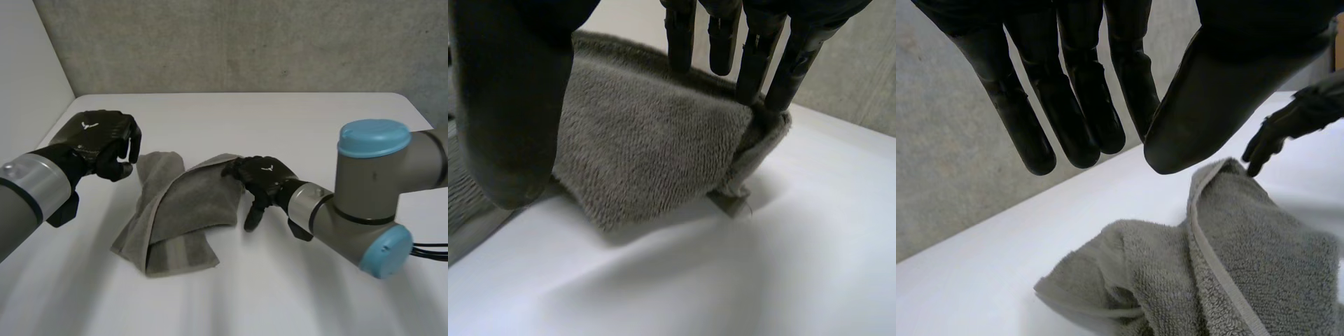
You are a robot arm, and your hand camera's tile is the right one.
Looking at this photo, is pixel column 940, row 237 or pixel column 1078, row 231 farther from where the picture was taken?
pixel column 940, row 237
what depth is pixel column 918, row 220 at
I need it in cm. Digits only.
61.0
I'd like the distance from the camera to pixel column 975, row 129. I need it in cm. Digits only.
62.5
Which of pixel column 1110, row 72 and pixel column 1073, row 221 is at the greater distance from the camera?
pixel column 1110, row 72
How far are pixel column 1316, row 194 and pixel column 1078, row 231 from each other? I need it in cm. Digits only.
37.5
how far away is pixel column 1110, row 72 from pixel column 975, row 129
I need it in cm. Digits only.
37.2
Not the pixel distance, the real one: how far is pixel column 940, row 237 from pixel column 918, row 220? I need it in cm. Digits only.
6.0
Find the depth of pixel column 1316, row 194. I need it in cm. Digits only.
37.9
